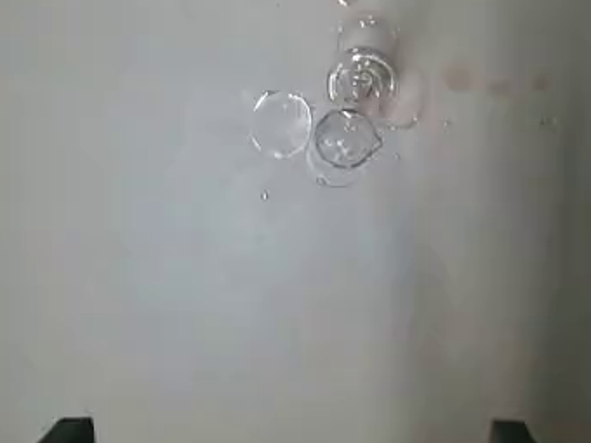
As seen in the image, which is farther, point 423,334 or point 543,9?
point 423,334

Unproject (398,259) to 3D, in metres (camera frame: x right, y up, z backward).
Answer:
(0.093, -0.034, -0.601)

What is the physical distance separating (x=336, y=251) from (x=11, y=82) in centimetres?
31.9

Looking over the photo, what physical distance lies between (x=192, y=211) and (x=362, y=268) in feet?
0.53

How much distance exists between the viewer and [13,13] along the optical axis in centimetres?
57.7

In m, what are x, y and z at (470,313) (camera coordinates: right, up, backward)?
(0.159, -0.084, -0.607)

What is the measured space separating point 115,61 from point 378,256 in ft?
0.93

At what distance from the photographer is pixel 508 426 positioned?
0.418ft

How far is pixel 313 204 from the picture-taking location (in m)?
0.59

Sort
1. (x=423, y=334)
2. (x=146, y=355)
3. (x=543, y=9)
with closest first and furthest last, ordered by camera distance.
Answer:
(x=543, y=9)
(x=423, y=334)
(x=146, y=355)

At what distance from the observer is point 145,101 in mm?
586

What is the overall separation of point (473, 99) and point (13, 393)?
1.749 feet

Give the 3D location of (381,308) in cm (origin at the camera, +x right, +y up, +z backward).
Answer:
(7.9, -8.0, -61.8)

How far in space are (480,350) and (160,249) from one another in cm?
30.9

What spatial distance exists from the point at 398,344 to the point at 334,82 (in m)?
0.25

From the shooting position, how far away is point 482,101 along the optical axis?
54.9cm

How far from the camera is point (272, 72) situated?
1.851 ft

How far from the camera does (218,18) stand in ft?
1.82

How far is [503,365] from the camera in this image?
0.62m

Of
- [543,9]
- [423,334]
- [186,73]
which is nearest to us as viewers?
[543,9]

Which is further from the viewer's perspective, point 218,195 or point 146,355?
point 146,355

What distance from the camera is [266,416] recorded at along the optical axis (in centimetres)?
66.9

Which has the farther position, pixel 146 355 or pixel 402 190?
pixel 146 355
